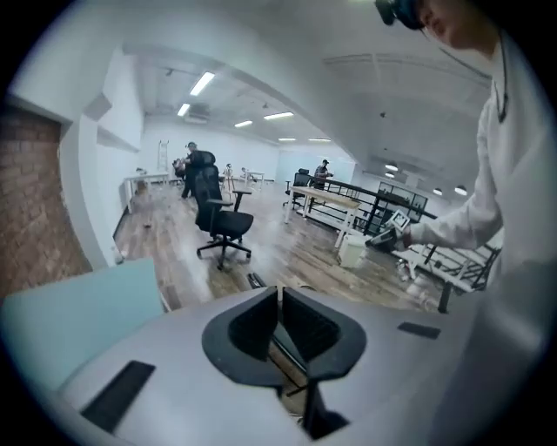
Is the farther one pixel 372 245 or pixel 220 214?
pixel 220 214

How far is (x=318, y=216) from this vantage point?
10.562ft

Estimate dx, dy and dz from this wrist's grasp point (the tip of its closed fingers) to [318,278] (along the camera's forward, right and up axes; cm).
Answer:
(132.0, 47.5, -59.0)

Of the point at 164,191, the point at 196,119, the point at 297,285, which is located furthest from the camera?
the point at 196,119

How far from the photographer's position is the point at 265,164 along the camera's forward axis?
6.212m

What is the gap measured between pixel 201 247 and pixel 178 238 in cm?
58.9

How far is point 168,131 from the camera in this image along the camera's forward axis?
13.677 ft

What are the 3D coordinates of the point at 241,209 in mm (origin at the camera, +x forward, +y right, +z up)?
(3159, -887, 340)

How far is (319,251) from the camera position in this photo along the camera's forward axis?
196.5 centimetres

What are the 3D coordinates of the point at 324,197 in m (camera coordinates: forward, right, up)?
(2.072, 0.767, 0.428)

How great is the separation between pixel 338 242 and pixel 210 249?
2054 millimetres

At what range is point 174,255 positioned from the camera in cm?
132.5

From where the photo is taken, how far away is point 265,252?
175.2 cm

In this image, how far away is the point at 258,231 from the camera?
7.428ft

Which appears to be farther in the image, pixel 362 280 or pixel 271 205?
pixel 271 205

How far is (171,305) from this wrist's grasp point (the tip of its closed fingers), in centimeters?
128.5

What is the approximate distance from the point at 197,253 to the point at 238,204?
81.5cm

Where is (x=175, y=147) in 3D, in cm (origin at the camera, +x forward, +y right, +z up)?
(466.9, -472.1, 350.3)

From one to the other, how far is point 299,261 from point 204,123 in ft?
23.431

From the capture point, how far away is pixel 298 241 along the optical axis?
215.0 centimetres

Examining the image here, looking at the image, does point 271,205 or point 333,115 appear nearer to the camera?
point 333,115

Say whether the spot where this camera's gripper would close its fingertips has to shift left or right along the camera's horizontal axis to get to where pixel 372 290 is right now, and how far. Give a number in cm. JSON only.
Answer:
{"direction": "right", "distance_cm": 115.5}

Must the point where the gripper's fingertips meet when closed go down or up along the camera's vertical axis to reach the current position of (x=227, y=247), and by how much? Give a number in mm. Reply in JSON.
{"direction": "down", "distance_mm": 277}

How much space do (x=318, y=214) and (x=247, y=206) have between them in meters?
1.899

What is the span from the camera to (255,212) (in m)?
3.055

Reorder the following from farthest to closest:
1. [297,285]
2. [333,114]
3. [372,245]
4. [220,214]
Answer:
[333,114], [220,214], [297,285], [372,245]

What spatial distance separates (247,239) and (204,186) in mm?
998
